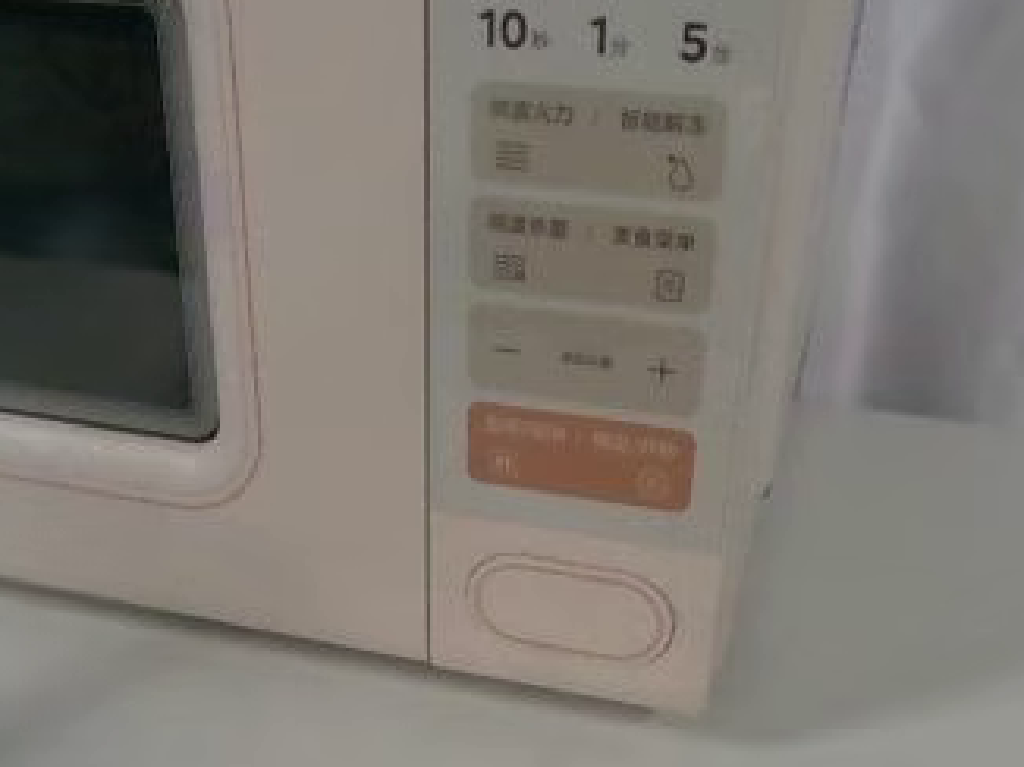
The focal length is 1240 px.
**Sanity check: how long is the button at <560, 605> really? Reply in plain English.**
That's around 56 mm.

